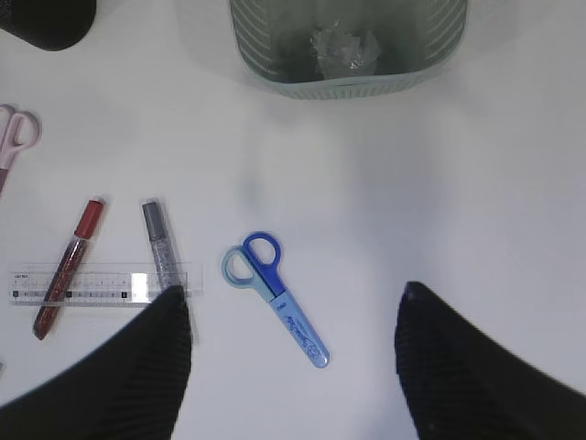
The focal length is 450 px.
To center the pen holder located at (x=417, y=34) on the tool axis, the gripper moves 11 centimetres right and 5 centimetres up.
From the end effector fingertips to the scissors located at (x=265, y=281) it is 26 centimetres.
